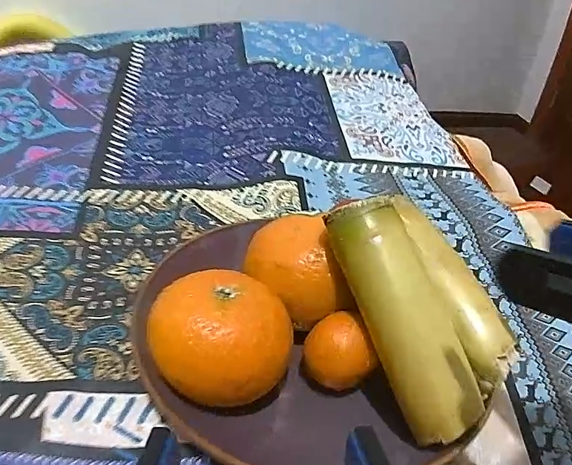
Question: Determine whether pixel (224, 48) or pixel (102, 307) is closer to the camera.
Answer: pixel (102, 307)

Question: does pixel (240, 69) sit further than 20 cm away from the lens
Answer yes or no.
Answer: Yes.

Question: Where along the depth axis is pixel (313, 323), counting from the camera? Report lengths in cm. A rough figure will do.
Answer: 22

